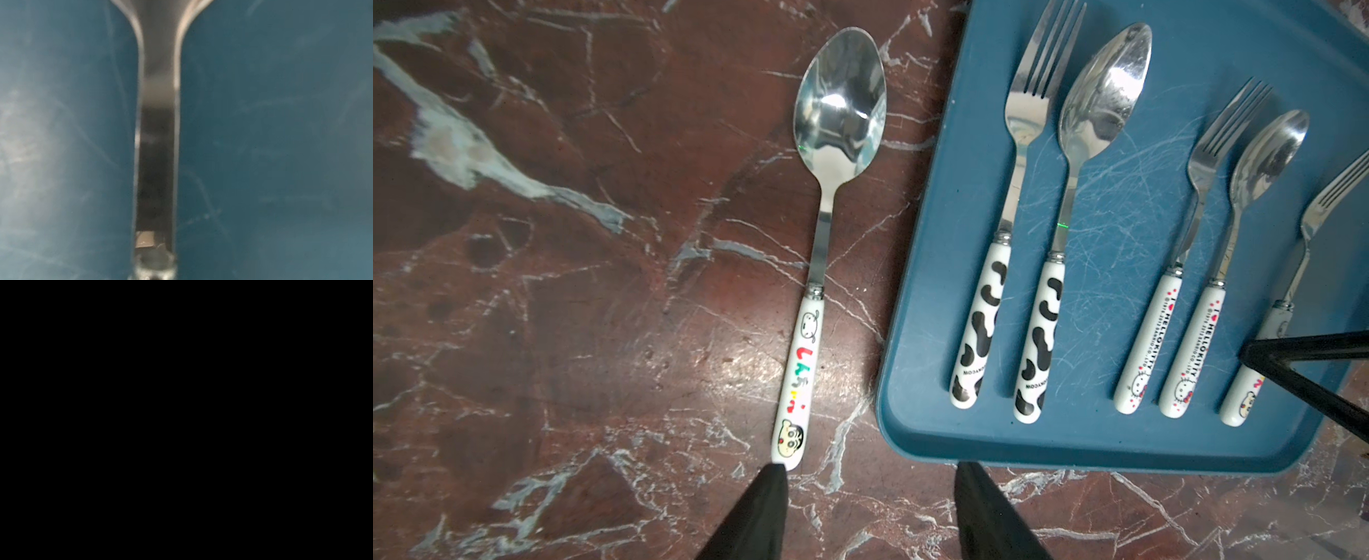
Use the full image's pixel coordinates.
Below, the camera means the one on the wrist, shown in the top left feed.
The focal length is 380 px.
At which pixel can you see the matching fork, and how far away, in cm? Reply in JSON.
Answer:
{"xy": [158, 105], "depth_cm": 5.9}

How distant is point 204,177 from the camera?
6.9 centimetres

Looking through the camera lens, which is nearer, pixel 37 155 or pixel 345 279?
pixel 37 155

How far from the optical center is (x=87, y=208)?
0.233ft

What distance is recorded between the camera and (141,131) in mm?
61

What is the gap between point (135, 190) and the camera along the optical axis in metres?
0.068

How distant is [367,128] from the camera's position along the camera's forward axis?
0.218ft

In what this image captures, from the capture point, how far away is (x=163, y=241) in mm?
70

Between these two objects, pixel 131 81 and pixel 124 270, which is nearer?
pixel 131 81

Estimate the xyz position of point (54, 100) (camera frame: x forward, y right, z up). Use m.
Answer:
(0.059, -0.022, 0.006)

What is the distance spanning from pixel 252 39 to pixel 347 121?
22 mm

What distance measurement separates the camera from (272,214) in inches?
2.94

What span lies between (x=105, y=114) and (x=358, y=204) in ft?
0.165

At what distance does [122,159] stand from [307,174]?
0.033 m

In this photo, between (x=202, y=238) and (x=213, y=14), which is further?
(x=202, y=238)

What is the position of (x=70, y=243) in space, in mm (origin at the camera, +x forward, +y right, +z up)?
(75, -24, -20)

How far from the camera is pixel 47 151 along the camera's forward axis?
64mm
